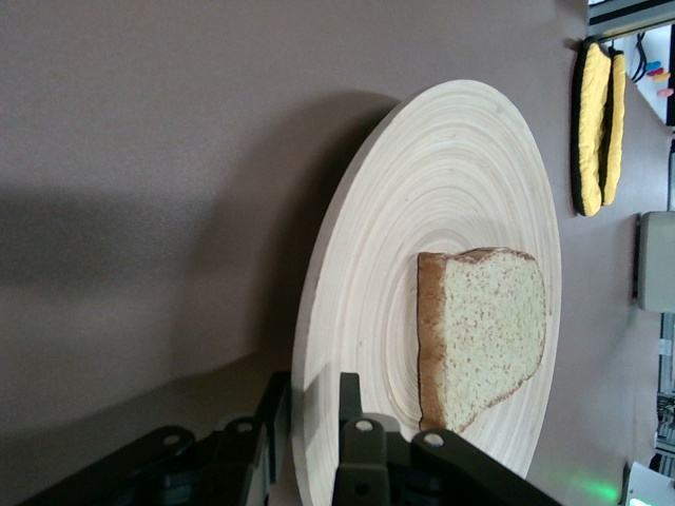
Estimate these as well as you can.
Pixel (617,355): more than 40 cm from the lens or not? yes
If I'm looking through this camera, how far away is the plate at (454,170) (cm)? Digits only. 26
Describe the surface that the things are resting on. A plain greyish-brown tabletop.
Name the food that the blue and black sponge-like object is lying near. That object is yellow and black; it's near bread.
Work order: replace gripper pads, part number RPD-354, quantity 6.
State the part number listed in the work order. RPD-354
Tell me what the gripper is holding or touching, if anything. It seems to be gripping the round plate's edge.
